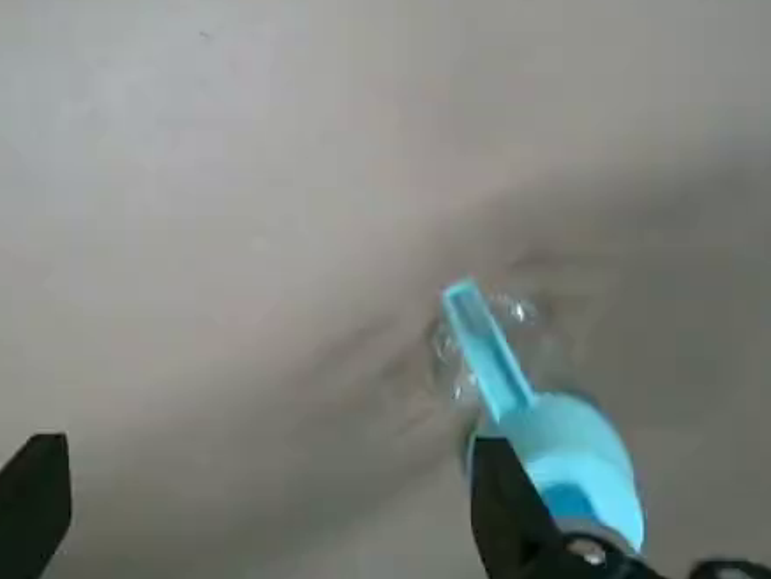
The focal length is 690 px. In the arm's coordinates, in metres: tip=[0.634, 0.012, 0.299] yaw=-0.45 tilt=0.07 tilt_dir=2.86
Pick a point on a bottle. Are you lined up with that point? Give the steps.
Bottle: pixel (503, 366)
Going straight down, the gripper lands at: (339, 239)
Error right in the picture ≈ 0.080 m
Error up in the picture ≈ -0.032 m
Picture right, in the arm's axes = (cos(yaw), sin(yaw)) = (cos(-0.45), sin(-0.45)) = (0.900, -0.435)
Picture up, in the arm's axes = (-sin(yaw), cos(yaw)) = (0.435, 0.900)
Move = error right × picture right + error up × picture up = 0.080 × (0.900, -0.435) + (-0.032) × (0.435, 0.900) = (0.058, -0.064) m
New position = tip + move = (0.634, 0.012) + (0.058, -0.064) = (0.692, -0.052) m
Distance to move = √(0.058² + (-0.064)²) = 0.086 m
Lined up (within 0.02 m)? 0.086 ≥ 0.02, so no
